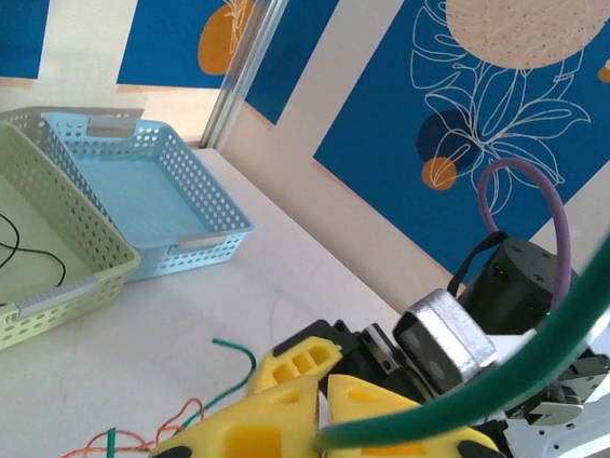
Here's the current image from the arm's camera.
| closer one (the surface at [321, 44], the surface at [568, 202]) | the surface at [568, 202] |
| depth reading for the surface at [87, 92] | 686 mm |
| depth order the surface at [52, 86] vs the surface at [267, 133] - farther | the surface at [267, 133] |
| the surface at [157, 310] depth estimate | 564 mm |
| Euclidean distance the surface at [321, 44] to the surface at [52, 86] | 466 mm |
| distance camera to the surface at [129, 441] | 426 mm |
